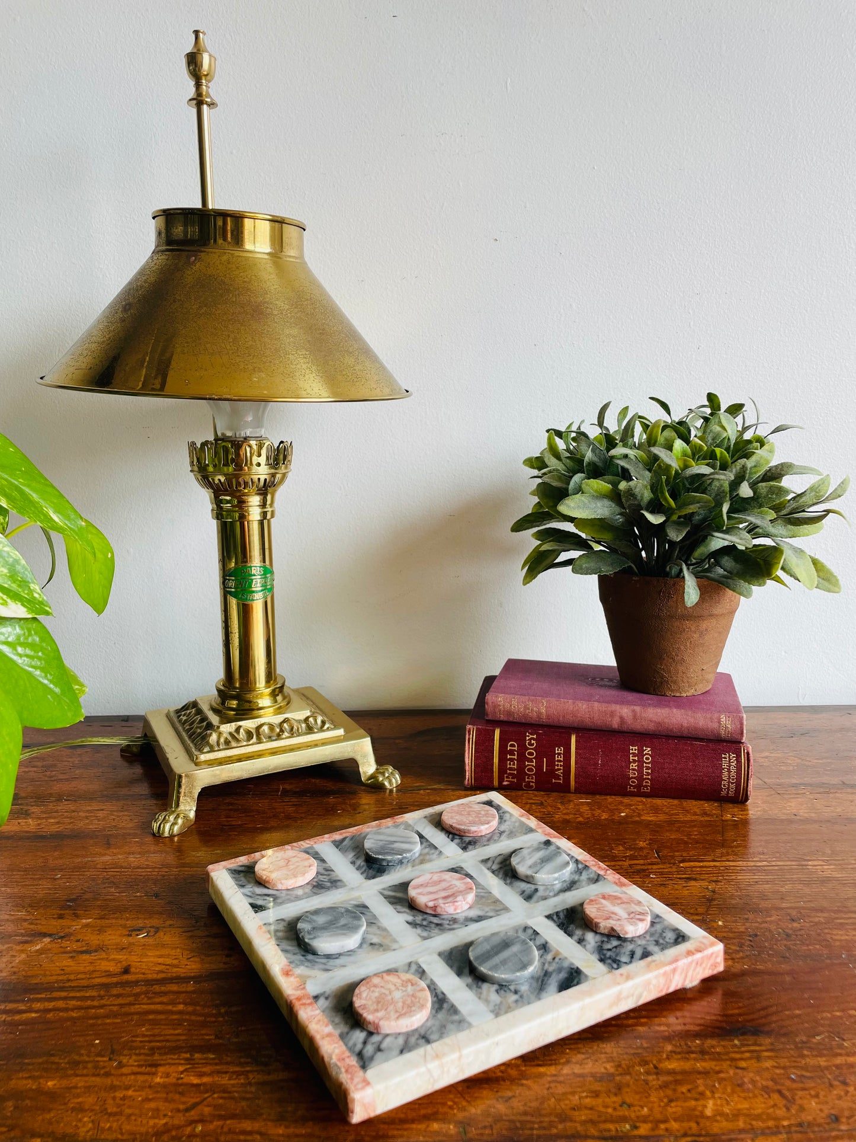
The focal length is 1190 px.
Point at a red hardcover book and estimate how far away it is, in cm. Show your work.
Position in the image: (600, 762)
Opposite edges: (466, 748), (751, 776)
Size in the image = sqrt((751 - 466)^2 + (776 - 748)^2) = 286 px
Actual size ≈ 20.3 cm
Depth = focal length * actual size / size in the image = 1190 * 20.3 / 286 = 84.5 cm
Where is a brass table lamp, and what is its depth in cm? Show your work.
Position in the image: (236, 362)
Opposite edges: (196, 31), (259, 773)
Size in the image = sqrt((259 - 196)^2 + (773 - 31)^2) = 745 px
Actual size ≈ 48.0 cm
Depth = focal length * actual size / size in the image = 1190 * 48.0 / 745 = 76.7 cm
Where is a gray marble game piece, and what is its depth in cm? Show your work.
Position in the image: (330, 931)
Opposite edges: (297, 934), (364, 926)
Size in the image = sqrt((364 - 297)^2 + (934 - 926)^2) = 67 px
Actual size ≈ 3.6 cm
Depth = focal length * actual size / size in the image = 1190 * 3.6 / 67 = 63.9 cm
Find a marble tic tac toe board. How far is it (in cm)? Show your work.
Position in the image: (445, 947)
Opposite edges: (249, 952), (715, 942)
Size in the image = sqrt((715 - 249)^2 + (952 - 942)^2) = 466 px
Actual size ≈ 24.4 cm
Depth = focal length * actual size / size in the image = 1190 * 24.4 / 466 = 62.3 cm
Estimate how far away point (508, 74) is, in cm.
93.5
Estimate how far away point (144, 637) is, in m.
1.01
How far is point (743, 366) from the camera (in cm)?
99.9
